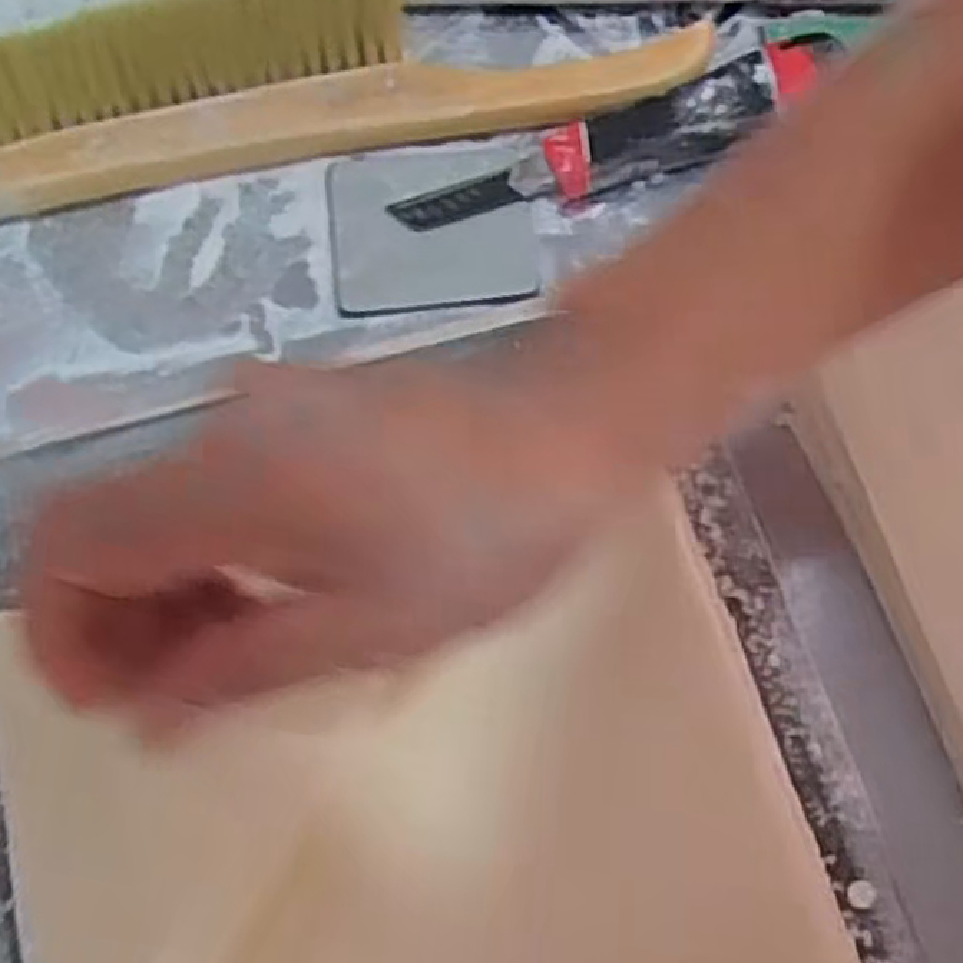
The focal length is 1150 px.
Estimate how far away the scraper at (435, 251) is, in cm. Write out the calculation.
Edges: (328, 233), (537, 233)
Real size across the view ≈ 8.9 cm
Size in the image = 537 - 328 = 209 px
Depth = focal length × real size / size in the image = 1150 × 8.9 / 209 = 49.0 cm
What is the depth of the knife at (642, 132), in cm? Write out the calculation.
Edges: (401, 226), (844, 47)
Real size across the view ≈ 20.6 cm
Size in the image = √((844 - 401)² + (226 - 47)²) = 478 px
Depth = focal length × real size / size in the image = 1150 × 20.6 / 478 = 49.6 cm
